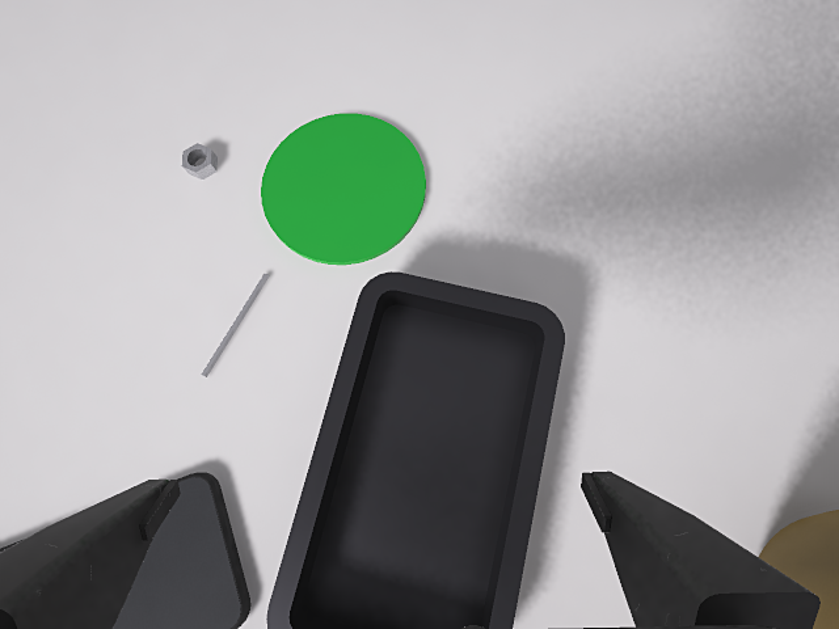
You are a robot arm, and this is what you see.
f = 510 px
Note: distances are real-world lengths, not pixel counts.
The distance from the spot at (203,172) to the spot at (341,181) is 7.7 centimeters.
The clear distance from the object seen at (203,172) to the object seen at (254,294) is 6.9 centimeters.
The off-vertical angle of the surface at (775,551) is 13 deg.
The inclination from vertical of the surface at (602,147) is 90 deg.
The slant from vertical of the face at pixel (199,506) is 90 deg.
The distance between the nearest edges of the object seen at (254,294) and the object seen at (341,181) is 1.8 centimeters.
